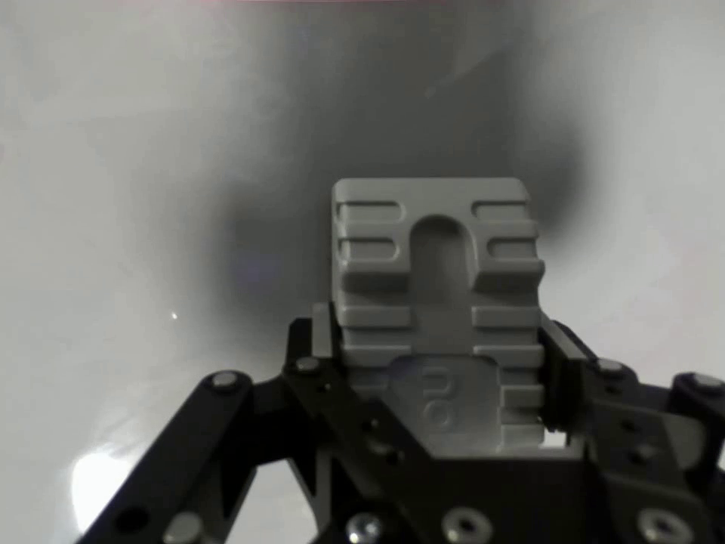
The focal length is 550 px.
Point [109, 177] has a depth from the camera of 0.168 m.
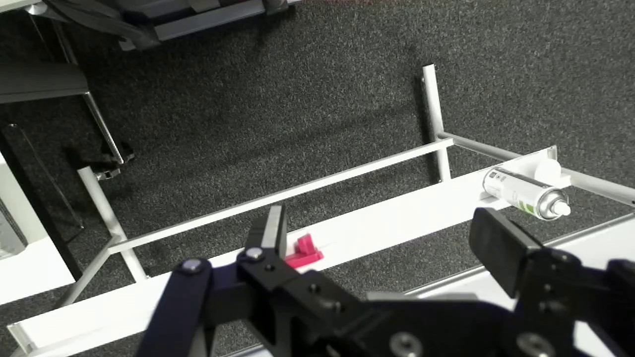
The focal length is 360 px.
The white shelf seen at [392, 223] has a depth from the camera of 0.814 m.
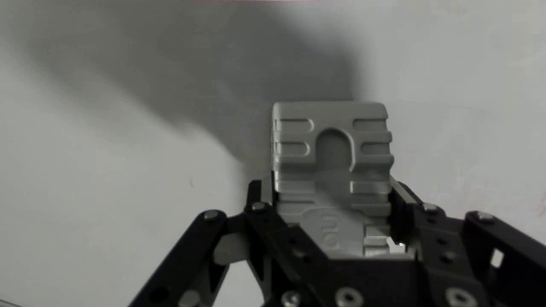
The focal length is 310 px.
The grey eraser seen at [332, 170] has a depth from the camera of 0.146 m.
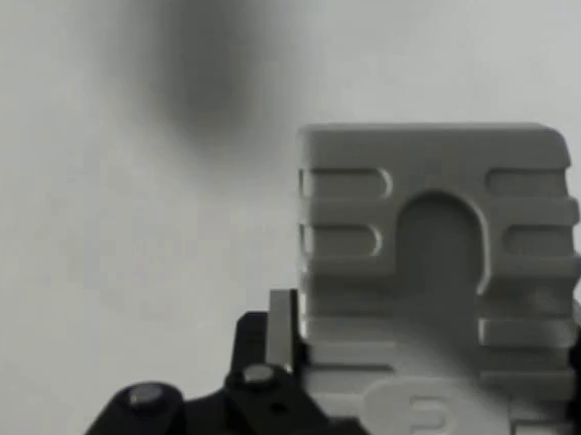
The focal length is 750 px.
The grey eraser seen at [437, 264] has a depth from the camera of 0.147 m.
